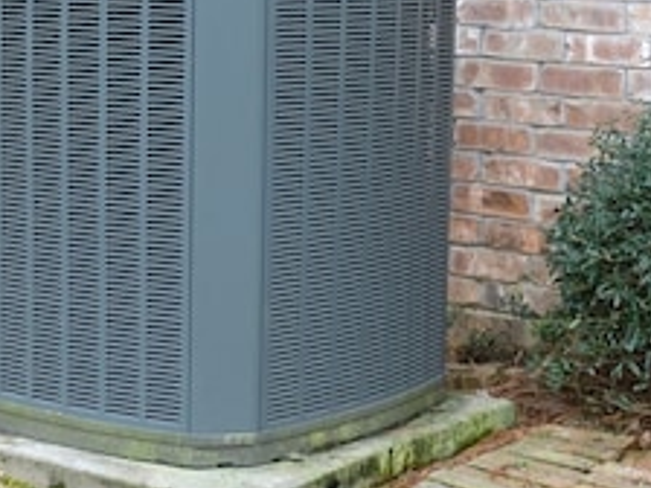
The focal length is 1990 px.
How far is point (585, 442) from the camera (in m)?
4.88
